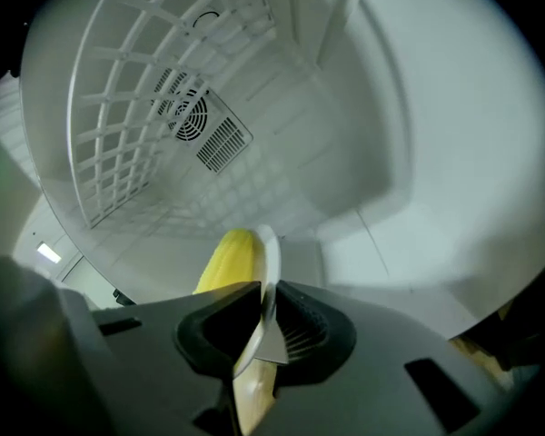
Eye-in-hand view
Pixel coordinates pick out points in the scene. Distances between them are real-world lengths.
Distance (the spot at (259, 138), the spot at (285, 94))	7 centimeters.
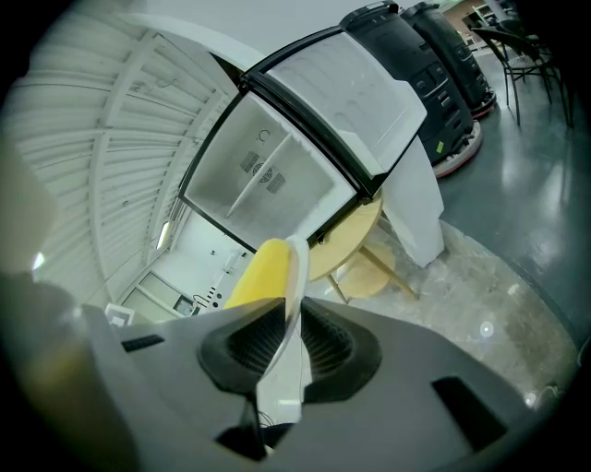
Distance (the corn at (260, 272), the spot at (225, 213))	44 centimeters.
